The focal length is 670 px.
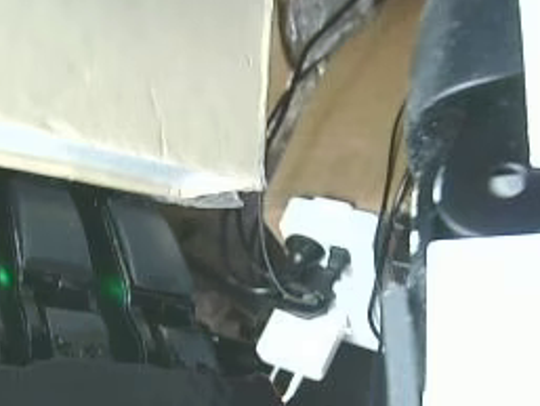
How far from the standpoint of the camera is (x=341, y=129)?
2.209 feet

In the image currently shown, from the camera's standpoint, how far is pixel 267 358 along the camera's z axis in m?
0.686

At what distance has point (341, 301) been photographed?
2.167 feet

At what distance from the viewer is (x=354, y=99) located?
68.0cm

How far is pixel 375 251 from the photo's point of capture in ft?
1.950

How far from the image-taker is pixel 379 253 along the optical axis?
1.929 ft
